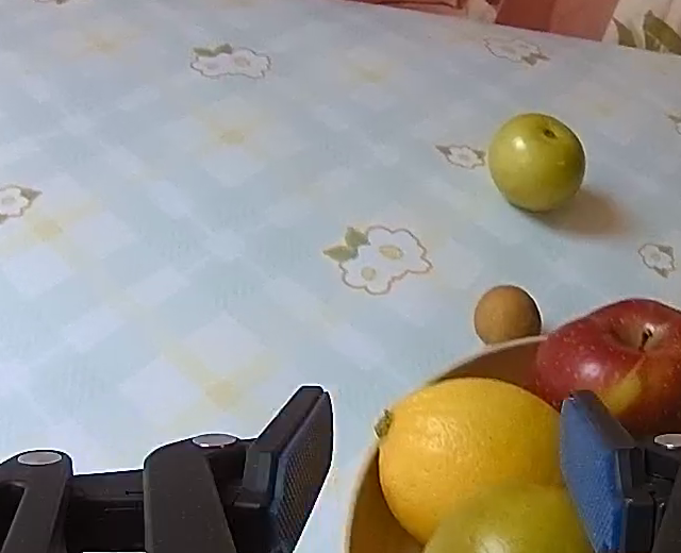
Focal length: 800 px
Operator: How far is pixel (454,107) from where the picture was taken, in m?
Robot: About 0.445 m
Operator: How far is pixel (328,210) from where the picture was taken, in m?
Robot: About 0.359 m
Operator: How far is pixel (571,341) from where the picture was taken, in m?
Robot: About 0.251 m
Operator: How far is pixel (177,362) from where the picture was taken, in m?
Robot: About 0.284 m
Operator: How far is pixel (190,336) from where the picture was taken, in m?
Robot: About 0.293 m
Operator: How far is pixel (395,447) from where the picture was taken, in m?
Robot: About 0.221 m
